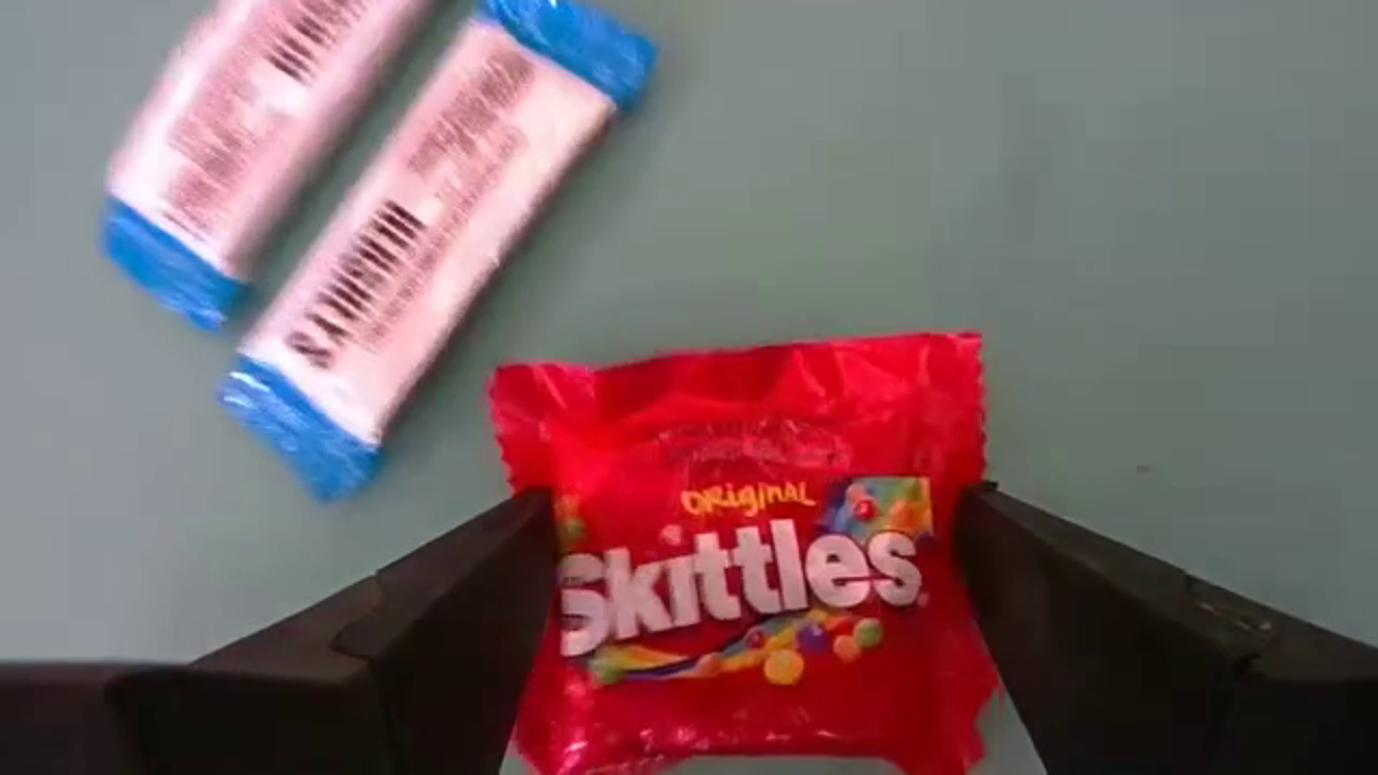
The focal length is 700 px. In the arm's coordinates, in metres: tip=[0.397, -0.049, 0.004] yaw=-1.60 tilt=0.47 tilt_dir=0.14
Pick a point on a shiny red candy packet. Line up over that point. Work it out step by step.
Shiny red candy packet: pixel (741, 547)
Where the gripper would land: (759, 515)
Error right in the image ≈ -0.002 m
Error up in the image ≈ -0.005 m
Image right, in the arm's axes = (cos(yaw), sin(yaw)) = (cos(-1.60), sin(-1.60)) = (-0.029, -1.000)
Image up, in the arm's axes = (-sin(yaw), cos(yaw)) = (1.000, -0.029)
Move = error right × image right + error up × image up = -0.002 × (-0.029, -1.000) + (-0.005) × (1.000, -0.029) = (-0.005, 0.002) m
Target = tip + move = (0.397, -0.049) + (-0.005, 0.002) = (0.392, -0.047) m
Distance to move = √((-0.005)² + 0.002²) = 0.005 m
Lined up before moving (within 0.02 m)? 0.005 < 0.02, so yes
